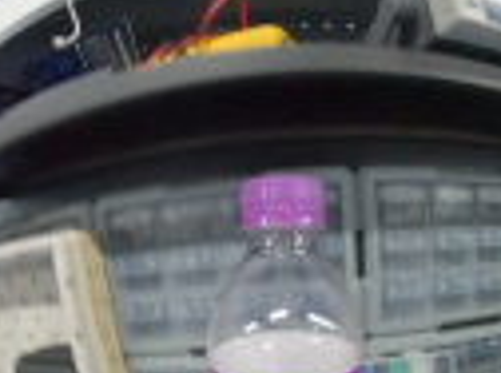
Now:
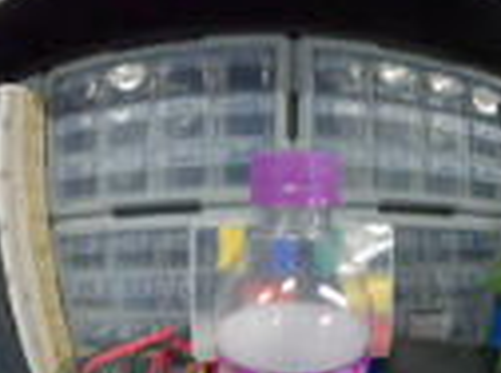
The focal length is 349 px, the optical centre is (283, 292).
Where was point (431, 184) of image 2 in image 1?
[483, 298]
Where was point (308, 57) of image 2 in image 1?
[371, 191]
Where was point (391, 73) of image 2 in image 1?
[447, 196]
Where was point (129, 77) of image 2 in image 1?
[190, 218]
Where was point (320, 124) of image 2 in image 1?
[385, 261]
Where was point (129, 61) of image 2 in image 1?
[187, 200]
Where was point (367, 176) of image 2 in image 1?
[428, 302]
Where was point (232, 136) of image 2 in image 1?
hidden
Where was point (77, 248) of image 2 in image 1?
out of view
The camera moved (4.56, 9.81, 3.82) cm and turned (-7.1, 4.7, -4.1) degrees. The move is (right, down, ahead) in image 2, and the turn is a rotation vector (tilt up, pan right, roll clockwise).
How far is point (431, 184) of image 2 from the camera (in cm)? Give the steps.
Match in image 1: (483, 298)
Lens distortion: too large to triangulate
Depth ≈ 35.5 cm
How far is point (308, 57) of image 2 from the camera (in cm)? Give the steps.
Match in image 1: (371, 191)
Lens distortion: too large to triangulate
Depth ≈ 29.2 cm
